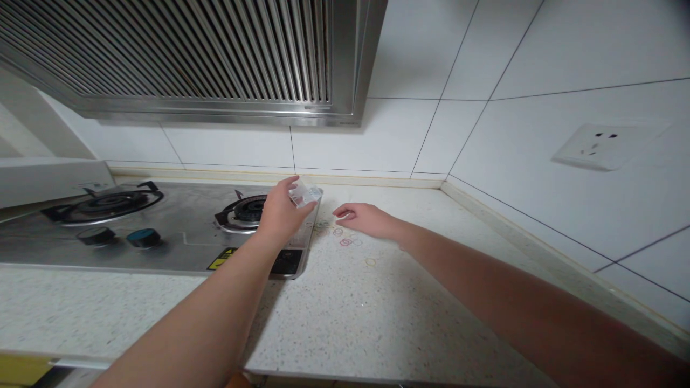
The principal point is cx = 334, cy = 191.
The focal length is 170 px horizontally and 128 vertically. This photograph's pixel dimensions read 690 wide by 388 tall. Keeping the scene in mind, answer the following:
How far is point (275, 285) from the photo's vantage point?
274mm

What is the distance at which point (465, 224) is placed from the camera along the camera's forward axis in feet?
1.477

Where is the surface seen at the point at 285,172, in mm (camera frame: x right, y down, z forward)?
(-194, -99, 670)

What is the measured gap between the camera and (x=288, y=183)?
12.04 inches

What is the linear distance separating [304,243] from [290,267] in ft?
0.231

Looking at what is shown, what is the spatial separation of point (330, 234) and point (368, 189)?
0.328 meters

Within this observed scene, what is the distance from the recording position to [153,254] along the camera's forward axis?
0.322 meters

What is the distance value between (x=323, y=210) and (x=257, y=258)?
10.90 inches

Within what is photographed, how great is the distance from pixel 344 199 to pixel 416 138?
0.361 m

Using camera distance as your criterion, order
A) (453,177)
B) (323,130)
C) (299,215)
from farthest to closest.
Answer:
(453,177) → (323,130) → (299,215)

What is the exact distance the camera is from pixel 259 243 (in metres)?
0.242

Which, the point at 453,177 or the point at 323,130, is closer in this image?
the point at 323,130

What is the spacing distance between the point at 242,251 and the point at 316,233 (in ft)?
0.594

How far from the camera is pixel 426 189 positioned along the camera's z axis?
667 millimetres

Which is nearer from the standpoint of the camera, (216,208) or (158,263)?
(158,263)

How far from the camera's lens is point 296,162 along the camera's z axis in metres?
0.640

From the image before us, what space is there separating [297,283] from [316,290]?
35mm

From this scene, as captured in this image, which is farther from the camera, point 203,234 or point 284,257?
point 203,234

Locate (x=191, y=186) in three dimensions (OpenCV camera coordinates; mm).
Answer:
(-527, -26, 621)

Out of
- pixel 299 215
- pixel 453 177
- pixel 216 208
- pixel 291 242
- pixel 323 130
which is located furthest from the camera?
pixel 453 177

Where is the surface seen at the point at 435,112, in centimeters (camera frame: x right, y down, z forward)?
(30.9, -31.8, 51.1)

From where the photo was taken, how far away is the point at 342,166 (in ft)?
2.138

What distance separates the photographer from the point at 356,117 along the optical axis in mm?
501
